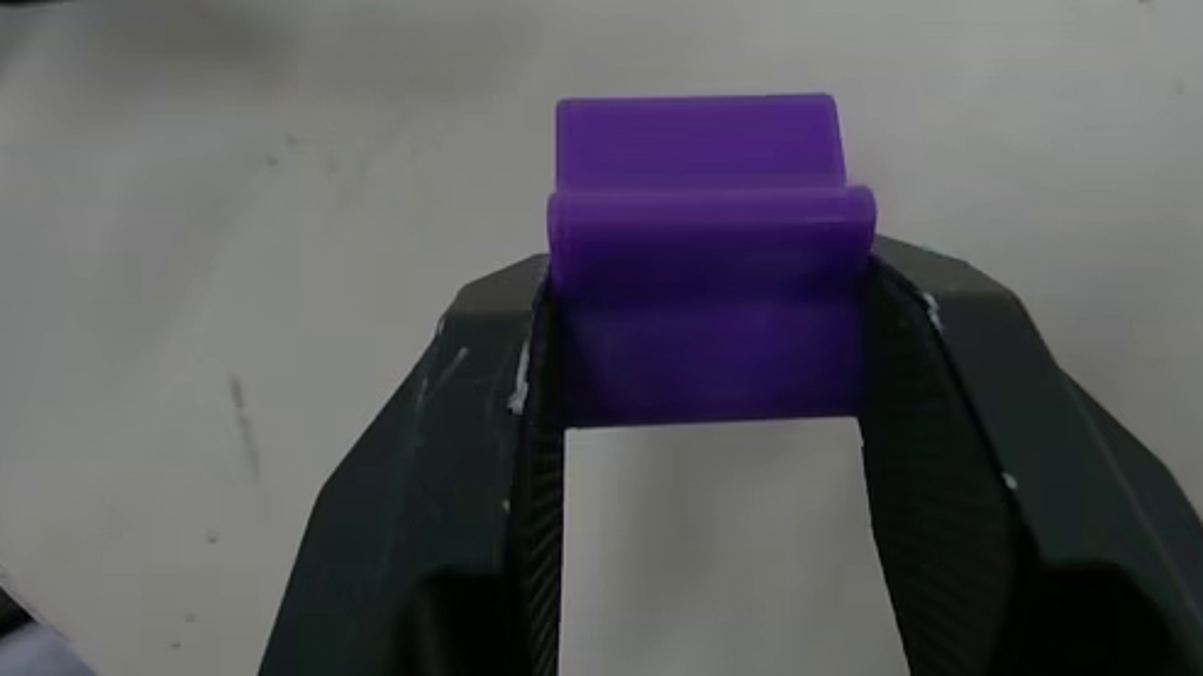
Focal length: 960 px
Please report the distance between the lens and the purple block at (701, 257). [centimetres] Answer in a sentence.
The distance between the lens and the purple block at (701, 257) is 8.5 cm.

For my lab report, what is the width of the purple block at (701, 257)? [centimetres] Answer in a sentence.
The physical width of the purple block at (701, 257) comes out to 2.8 cm.

